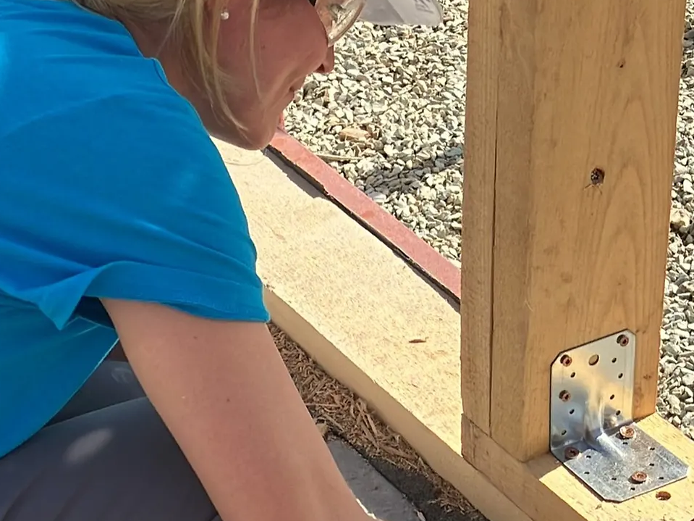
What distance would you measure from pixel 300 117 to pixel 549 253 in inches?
67.0

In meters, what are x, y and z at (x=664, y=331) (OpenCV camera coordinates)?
(0.65, 0.15, 2.79)

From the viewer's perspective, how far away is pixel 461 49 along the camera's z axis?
3.84m

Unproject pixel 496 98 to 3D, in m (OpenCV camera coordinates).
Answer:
(0.20, -0.22, 1.83)

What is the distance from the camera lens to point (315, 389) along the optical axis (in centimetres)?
266

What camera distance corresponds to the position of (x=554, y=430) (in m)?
2.20

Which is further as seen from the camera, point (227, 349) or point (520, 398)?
point (520, 398)

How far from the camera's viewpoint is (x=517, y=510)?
90.2 inches

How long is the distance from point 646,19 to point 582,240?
1.13 ft

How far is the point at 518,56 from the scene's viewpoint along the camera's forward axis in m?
1.75

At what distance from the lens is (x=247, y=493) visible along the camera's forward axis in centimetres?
133

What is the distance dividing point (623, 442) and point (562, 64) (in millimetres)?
752

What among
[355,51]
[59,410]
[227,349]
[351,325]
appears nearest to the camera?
[227,349]

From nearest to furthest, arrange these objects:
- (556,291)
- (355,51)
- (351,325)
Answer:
(556,291) → (351,325) → (355,51)

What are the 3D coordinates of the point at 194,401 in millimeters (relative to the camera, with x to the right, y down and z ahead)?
(-144, 133, 1284)

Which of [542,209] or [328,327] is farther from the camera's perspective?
[328,327]

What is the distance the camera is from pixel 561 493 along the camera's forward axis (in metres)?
2.14

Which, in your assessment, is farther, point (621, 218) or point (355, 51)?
point (355, 51)

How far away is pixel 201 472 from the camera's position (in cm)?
134

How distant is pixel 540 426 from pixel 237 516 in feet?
3.01

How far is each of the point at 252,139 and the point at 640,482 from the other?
91 cm

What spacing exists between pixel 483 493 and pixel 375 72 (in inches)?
65.2

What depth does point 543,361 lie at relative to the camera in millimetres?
2074
